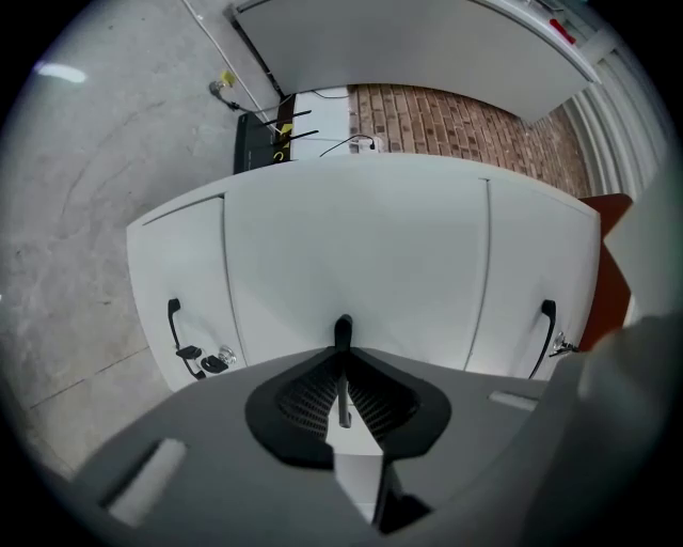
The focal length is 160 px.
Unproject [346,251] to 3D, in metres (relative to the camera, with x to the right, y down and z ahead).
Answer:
(0.004, -0.015, 0.120)

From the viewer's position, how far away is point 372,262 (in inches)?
4.67

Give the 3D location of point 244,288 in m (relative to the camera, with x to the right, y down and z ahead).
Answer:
(-0.085, 0.015, 0.129)

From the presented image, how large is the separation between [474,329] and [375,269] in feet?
0.357

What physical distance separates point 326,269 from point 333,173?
0.246 ft

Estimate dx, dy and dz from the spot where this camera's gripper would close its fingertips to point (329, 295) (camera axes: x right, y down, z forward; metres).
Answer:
(-0.017, -0.035, 0.014)

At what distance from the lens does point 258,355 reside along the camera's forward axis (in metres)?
0.138

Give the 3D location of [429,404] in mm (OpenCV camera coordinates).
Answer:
(32, 49, 45)

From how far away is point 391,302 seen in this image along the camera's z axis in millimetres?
121

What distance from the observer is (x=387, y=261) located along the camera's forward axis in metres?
0.118

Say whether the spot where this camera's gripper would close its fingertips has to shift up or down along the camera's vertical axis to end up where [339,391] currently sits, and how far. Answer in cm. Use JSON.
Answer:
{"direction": "down", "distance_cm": 3.2}

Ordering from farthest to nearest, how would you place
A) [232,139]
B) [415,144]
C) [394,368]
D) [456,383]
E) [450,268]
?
[415,144] > [232,139] > [450,268] > [394,368] > [456,383]

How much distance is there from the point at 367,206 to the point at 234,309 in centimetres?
14.9

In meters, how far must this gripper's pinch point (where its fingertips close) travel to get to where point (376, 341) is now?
0.025

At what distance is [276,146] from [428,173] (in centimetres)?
77.3

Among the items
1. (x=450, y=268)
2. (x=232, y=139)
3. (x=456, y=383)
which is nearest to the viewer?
(x=456, y=383)

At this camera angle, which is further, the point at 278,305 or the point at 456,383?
the point at 278,305

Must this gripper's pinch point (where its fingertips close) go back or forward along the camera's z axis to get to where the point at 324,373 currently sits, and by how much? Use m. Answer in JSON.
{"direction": "back", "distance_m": 0.021}

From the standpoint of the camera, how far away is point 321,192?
11.6cm

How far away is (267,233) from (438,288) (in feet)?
0.465

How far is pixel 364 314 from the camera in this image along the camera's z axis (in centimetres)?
12.3

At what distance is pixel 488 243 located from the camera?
106mm

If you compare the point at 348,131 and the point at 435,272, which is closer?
the point at 435,272

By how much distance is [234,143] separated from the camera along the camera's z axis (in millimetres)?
385

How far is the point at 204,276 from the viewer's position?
13.4 centimetres

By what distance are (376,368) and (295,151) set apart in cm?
82.9

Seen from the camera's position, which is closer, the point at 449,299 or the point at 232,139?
the point at 449,299
